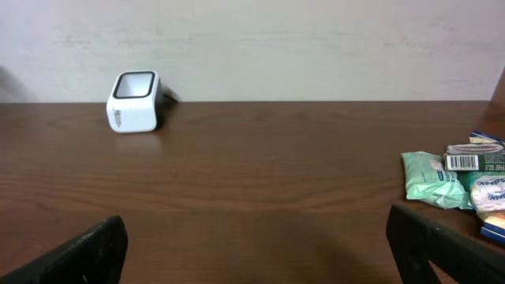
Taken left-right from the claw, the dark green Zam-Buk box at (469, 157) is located 27.8 centimeters right.
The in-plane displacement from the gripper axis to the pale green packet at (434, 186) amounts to 22.7 centimeters right and 11.1 centimeters down.
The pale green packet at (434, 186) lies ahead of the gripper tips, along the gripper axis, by 19.2 centimeters.
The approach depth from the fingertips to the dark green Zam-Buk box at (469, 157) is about 21.6 centimeters.
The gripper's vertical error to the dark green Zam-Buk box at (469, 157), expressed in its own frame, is 8.2 centimeters down.
